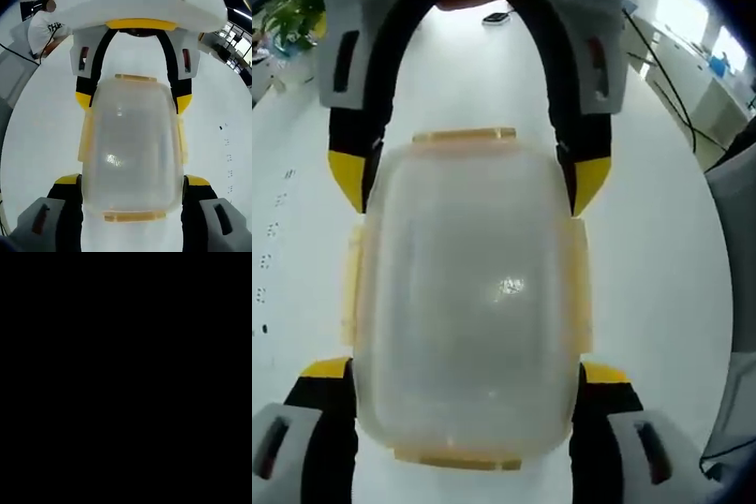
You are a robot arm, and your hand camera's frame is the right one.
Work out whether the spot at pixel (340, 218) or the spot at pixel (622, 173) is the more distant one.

spot at pixel (622, 173)

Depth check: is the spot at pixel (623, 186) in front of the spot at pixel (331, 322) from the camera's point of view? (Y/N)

N

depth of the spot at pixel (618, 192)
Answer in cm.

20.1

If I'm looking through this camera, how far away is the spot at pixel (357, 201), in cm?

10.0

